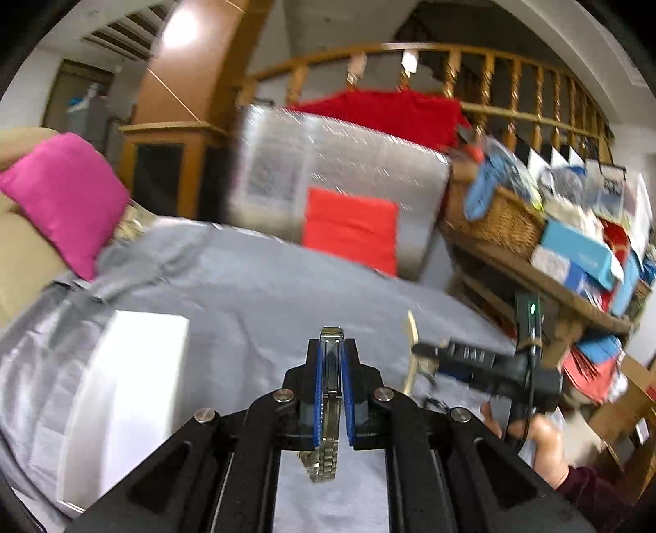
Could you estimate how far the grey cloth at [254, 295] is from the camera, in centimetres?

59.8

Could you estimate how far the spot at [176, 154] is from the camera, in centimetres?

75.4

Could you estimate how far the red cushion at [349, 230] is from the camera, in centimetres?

99.8

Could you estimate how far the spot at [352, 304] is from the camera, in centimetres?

65.5

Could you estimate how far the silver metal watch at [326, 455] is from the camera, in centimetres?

10.1

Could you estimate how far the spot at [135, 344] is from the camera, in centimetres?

31.0

